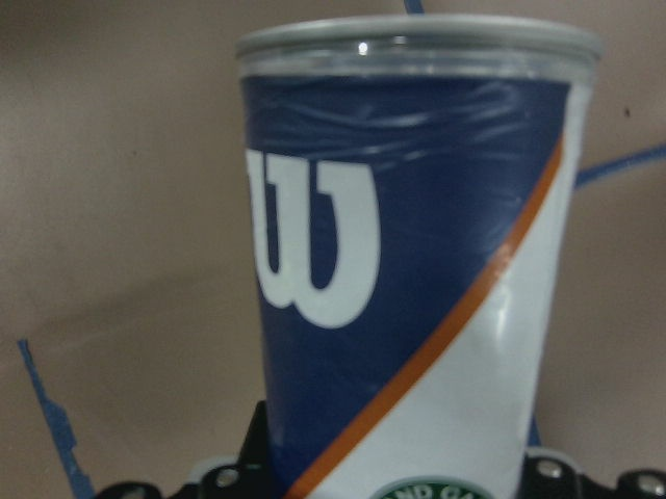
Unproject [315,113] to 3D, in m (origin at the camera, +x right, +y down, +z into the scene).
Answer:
(-0.005, -0.026, 0.095)

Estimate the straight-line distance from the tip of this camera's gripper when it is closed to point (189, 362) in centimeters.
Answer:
12.6

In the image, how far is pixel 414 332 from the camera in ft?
0.312

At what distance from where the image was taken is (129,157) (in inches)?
9.48

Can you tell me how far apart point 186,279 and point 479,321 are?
0.183m

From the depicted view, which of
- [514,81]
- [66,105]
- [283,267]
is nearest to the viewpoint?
[514,81]

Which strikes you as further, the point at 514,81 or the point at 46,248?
the point at 46,248

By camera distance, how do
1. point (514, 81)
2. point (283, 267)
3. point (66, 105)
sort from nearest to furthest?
1. point (514, 81)
2. point (283, 267)
3. point (66, 105)

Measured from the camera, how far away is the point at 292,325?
0.351 ft

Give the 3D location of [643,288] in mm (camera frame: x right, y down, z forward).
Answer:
(181, 25, 286)

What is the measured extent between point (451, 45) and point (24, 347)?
0.807 ft

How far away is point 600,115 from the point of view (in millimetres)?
276

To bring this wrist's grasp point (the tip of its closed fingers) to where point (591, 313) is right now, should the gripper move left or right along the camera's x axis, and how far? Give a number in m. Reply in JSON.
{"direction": "right", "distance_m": 0.137}

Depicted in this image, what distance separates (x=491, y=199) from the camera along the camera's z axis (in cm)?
9.3

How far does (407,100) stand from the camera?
3.48 inches

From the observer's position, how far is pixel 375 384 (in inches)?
3.85

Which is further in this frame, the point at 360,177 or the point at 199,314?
the point at 199,314

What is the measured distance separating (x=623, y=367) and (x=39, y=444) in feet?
1.068

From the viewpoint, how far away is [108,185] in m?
0.240

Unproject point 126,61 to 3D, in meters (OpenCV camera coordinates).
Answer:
(-0.106, -0.092, 0.239)

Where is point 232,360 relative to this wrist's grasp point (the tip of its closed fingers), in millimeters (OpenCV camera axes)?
(-67, 0, 93)

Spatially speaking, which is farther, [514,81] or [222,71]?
[222,71]

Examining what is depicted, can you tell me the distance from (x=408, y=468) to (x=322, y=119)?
0.074 m

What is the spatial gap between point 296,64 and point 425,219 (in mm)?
42

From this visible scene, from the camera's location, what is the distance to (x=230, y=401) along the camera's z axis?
0.254 metres

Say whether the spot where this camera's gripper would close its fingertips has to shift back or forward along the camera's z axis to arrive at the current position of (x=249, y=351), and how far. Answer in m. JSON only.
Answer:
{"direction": "forward", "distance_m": 0.094}

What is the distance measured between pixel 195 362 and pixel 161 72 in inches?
5.86
